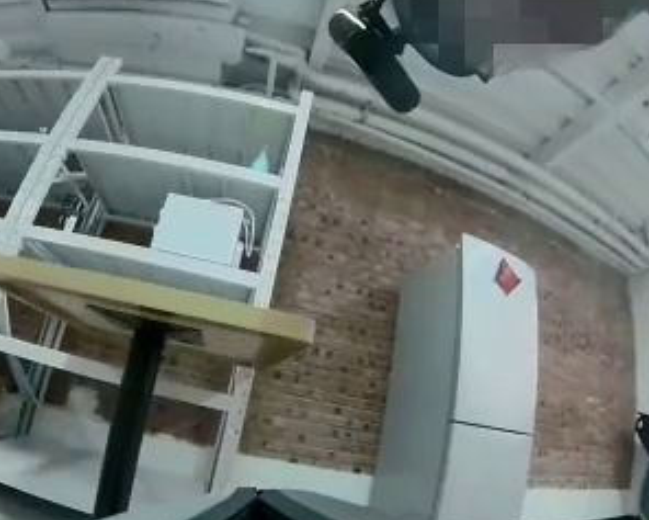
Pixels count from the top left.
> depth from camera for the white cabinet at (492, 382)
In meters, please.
Close to 1.344 meters.
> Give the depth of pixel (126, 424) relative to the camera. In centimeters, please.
It's about 54.3 centimeters away.
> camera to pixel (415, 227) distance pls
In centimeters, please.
The depth is 235.1 centimeters.
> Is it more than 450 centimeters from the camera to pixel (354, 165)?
No
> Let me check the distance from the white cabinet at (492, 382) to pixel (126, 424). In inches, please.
55.4 inches or so.
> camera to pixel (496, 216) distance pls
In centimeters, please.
Its depth is about 272.0 centimeters.
